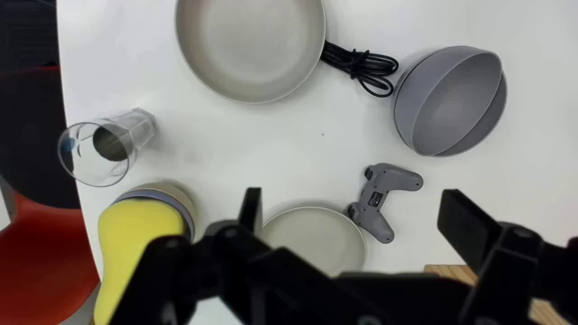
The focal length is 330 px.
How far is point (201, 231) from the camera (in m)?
0.67
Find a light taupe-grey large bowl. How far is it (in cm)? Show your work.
Position in the image: (251, 41)
Edges: (181, 51), (321, 51)
Size in the image = 321 - 181 = 140 px
True size ≈ 21.2 cm
Distance from the camera = focal length * true size / size in the image = 330 * 21.2 / 140 = 50.0 cm
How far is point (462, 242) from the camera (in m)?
0.14
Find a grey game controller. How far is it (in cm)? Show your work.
Position in the image: (388, 177)
Edges: (365, 229), (399, 167)
Size in the image = sqrt((399 - 365)^2 + (229 - 167)^2) = 71 px
True size ≈ 13.2 cm
Distance from the camera = focal length * true size / size in the image = 330 * 13.2 / 71 = 61.4 cm
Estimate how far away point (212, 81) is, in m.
0.53
